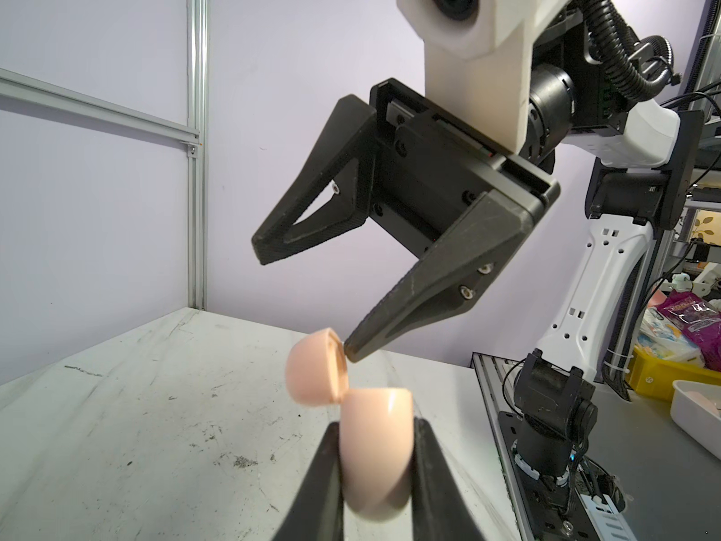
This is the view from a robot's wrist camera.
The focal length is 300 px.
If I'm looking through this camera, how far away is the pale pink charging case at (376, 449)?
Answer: 7.6 cm.
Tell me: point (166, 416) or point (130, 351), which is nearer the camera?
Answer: Point (166, 416).
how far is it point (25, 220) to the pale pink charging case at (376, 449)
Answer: 65.1 cm.
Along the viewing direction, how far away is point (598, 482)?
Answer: 39.5 cm.
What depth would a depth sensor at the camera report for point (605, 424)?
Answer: 50.9 cm.
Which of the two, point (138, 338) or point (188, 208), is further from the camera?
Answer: Point (188, 208).
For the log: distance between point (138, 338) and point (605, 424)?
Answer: 87.3 cm.
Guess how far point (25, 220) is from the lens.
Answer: 48.1 cm.
